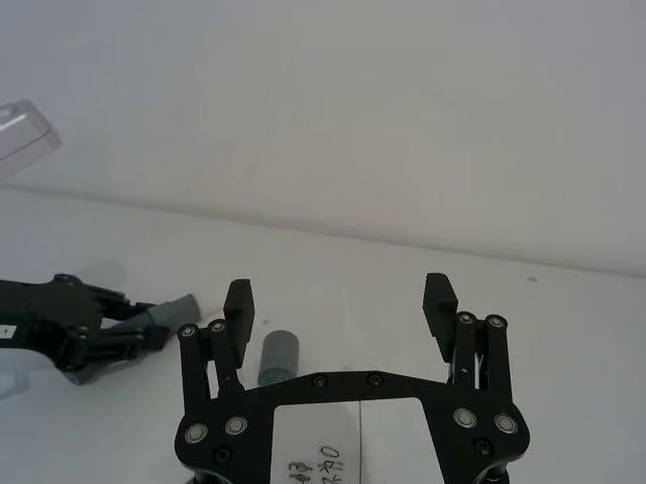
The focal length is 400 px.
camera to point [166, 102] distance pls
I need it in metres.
Roughly 0.47 m
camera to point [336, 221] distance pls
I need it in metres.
Roughly 0.50 m
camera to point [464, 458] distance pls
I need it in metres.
Roughly 0.10 m
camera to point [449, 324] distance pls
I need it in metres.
Roughly 0.15 m
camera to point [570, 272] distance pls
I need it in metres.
Roughly 0.44 m
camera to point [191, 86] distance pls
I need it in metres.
Roughly 0.45 m
